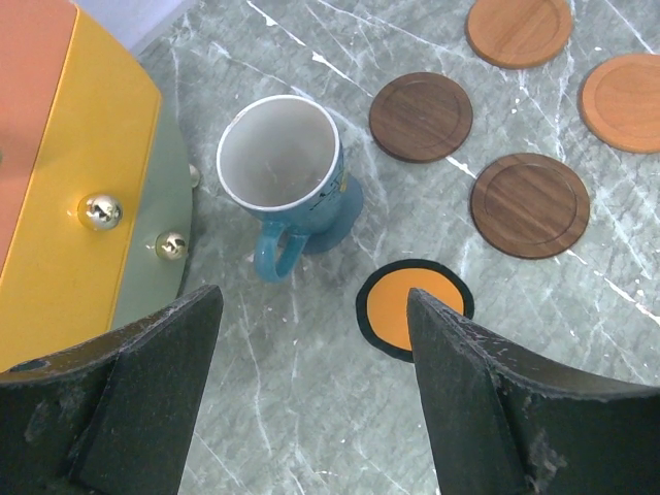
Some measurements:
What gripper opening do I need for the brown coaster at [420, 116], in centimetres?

8.9 cm

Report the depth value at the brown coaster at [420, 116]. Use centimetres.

35.8 cm

